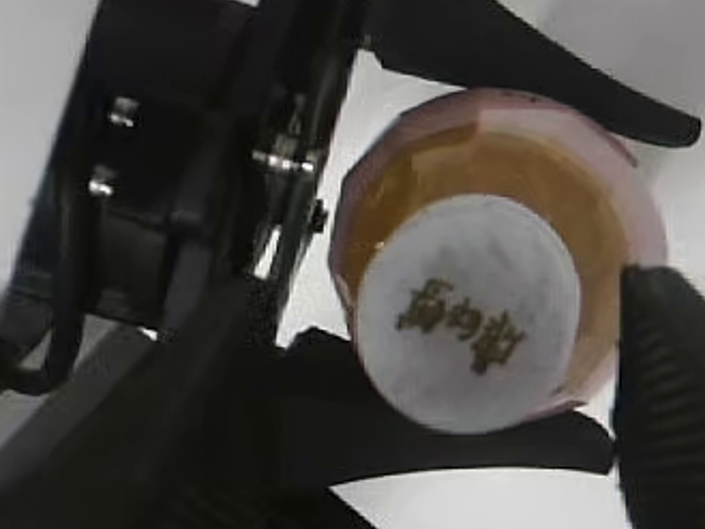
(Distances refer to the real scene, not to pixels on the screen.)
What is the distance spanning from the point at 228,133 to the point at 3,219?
0.174 feet

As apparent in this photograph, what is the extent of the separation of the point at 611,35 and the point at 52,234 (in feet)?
0.691

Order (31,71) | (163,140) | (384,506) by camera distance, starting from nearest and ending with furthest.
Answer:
(31,71)
(163,140)
(384,506)

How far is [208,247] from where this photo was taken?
19.0 cm

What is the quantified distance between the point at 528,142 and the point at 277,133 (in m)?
0.045

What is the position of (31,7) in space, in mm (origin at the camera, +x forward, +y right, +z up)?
(129, -38, 31)

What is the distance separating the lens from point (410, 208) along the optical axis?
0.177 meters

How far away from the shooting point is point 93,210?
0.185m

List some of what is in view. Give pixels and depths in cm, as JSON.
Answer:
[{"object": "cap", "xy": [472, 311], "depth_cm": 13.7}]

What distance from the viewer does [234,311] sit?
0.355 feet

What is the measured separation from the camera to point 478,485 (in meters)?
0.377

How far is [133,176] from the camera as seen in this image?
178 mm

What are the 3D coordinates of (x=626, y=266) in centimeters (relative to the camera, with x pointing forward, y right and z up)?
(11.9, 3.1, 0.0)

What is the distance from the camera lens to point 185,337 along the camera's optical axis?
0.104m

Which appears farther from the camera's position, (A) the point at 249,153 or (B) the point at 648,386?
(A) the point at 249,153

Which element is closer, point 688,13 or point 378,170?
point 378,170

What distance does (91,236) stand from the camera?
0.621 ft
